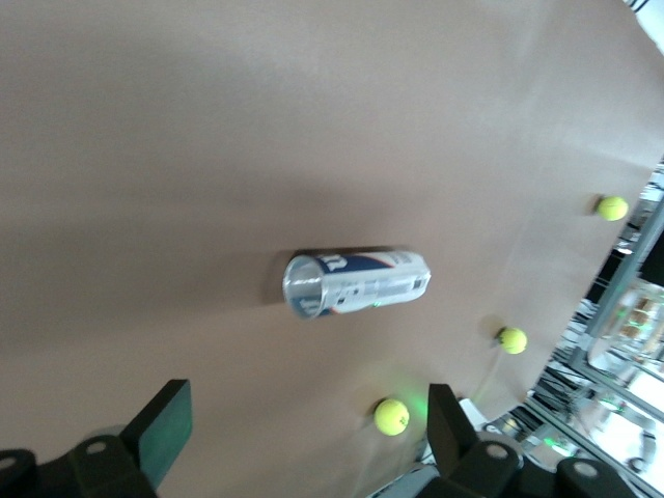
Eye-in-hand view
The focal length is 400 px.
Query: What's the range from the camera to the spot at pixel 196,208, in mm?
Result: I'd estimate 388 mm.
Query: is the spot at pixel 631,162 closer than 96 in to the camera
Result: Yep.
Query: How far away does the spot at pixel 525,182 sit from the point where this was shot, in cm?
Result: I'd say 78.8 cm.
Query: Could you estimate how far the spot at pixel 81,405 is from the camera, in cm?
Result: 40.4 cm or so.
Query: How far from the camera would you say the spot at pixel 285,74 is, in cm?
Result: Estimated at 38.3 cm.
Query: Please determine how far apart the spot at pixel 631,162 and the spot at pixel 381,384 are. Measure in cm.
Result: It's about 98.3 cm.
